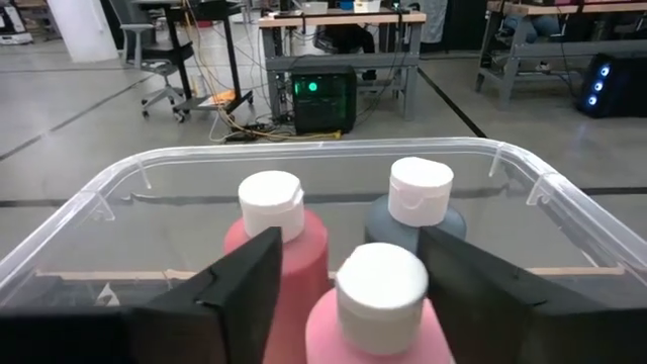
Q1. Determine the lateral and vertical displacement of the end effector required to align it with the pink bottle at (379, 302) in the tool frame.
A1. Right: 0.4 centimeters, down: 0.2 centimeters.

